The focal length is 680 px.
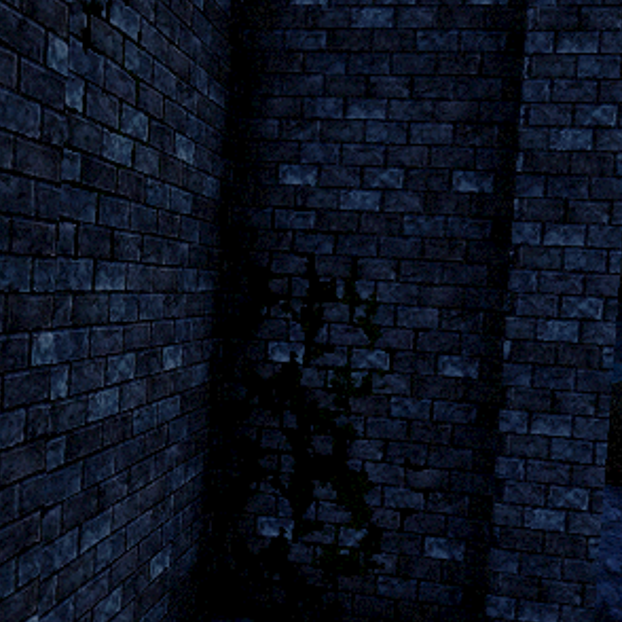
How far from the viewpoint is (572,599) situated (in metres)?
5.21

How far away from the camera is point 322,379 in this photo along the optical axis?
5908 millimetres

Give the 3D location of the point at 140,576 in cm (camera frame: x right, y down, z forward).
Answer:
(-119, 187, 490)

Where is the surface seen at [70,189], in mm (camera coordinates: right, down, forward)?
(-1279, -658, 3723)

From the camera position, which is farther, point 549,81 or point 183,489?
point 183,489

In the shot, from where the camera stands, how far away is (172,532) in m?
5.39

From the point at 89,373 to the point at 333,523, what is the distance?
9.24 ft

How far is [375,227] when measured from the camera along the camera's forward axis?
5767 mm

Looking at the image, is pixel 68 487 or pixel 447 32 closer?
pixel 68 487

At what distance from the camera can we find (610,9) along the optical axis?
16.5ft

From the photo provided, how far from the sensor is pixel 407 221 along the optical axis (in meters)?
5.71

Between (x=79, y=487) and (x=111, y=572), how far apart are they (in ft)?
2.62

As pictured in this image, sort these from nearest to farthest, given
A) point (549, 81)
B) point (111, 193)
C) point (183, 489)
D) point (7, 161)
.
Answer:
1. point (7, 161)
2. point (111, 193)
3. point (549, 81)
4. point (183, 489)

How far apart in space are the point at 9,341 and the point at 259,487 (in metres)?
3.23

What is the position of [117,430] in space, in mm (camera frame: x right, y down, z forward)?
(-1221, 759, 4420)

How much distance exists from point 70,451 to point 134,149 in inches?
74.2

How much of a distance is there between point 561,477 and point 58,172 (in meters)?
4.17

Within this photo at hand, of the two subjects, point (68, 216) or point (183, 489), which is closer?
point (68, 216)

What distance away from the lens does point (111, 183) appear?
13.5ft

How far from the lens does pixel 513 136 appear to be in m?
5.49

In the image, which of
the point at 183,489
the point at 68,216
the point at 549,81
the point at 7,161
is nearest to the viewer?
the point at 7,161

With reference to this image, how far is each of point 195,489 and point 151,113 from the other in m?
3.09

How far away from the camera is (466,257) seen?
5.60 meters
